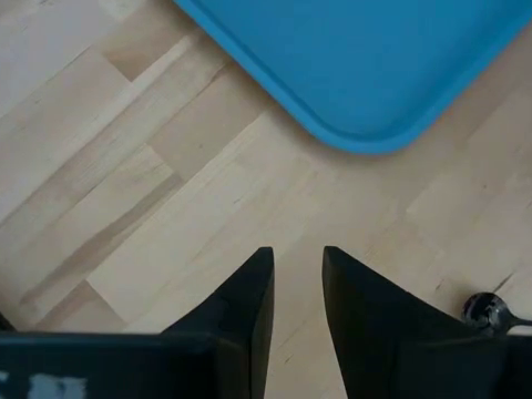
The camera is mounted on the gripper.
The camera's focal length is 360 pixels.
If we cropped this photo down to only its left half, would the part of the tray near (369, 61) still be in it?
no
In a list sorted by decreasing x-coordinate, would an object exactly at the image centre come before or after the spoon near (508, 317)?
after
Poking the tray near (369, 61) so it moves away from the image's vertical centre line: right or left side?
left
